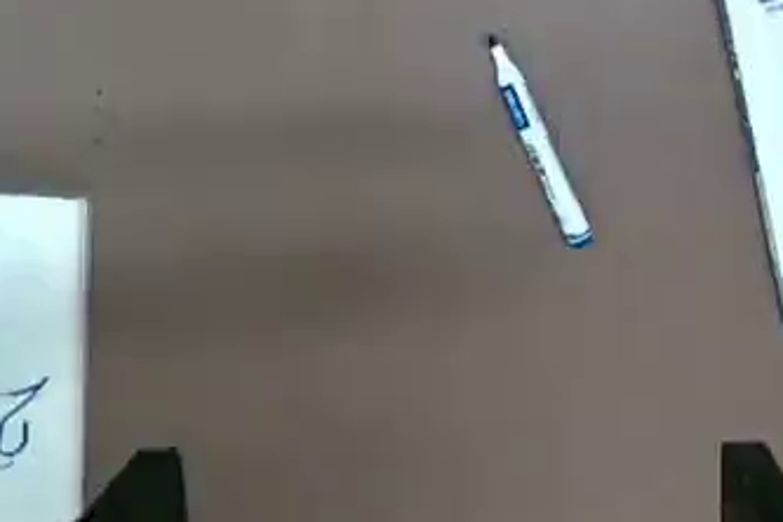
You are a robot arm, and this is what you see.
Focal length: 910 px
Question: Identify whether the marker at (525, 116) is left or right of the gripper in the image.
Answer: right

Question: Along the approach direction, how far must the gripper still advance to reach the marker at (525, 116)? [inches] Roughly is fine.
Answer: 15 in

